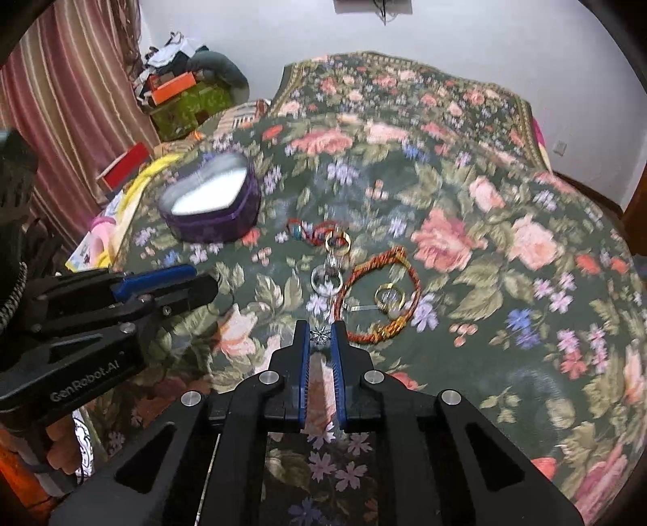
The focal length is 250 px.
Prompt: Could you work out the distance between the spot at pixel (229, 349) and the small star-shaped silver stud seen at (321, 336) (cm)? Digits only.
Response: 5.6

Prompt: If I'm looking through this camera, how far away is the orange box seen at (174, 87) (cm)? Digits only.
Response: 99.0

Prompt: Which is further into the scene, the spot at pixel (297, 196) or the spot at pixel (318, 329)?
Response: spot at pixel (297, 196)

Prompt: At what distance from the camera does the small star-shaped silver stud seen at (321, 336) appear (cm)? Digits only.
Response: 13.8

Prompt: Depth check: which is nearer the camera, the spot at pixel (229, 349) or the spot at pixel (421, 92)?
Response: spot at pixel (229, 349)

